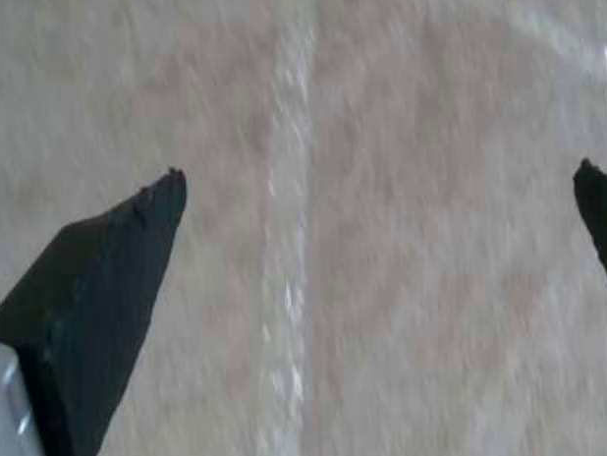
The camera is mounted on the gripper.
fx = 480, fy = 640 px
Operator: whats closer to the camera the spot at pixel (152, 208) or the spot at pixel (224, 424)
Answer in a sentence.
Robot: Of the spot at pixel (152, 208) and the spot at pixel (224, 424), the lower depth value goes to the spot at pixel (152, 208).
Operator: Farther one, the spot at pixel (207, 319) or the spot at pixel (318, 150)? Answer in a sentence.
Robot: Looking at the spot at pixel (207, 319) and the spot at pixel (318, 150), the one further back is the spot at pixel (318, 150).
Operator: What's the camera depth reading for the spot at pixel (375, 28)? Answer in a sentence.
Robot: The spot at pixel (375, 28) appears at a camera distance of 532 millimetres.
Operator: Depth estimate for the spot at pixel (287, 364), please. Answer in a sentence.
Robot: Relative to the camera, the spot at pixel (287, 364) sits at a depth of 426 millimetres.
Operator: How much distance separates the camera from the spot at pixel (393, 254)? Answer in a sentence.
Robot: Along the camera's viewing axis, the spot at pixel (393, 254) is 495 millimetres out.
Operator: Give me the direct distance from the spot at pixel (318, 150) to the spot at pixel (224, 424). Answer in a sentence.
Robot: Going straight from the spot at pixel (318, 150) to the spot at pixel (224, 424) covers 206 millimetres.
